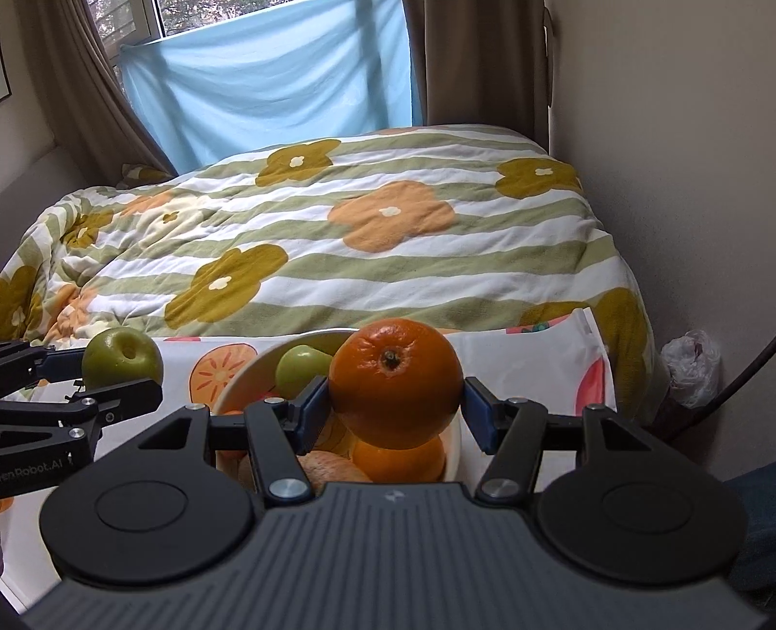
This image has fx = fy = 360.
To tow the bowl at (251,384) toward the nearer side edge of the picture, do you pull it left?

yes

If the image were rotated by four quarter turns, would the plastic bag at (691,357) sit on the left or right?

right

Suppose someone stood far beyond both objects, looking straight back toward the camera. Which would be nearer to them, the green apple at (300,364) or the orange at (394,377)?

the green apple

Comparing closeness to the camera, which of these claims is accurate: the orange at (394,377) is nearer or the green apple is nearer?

the orange is nearer

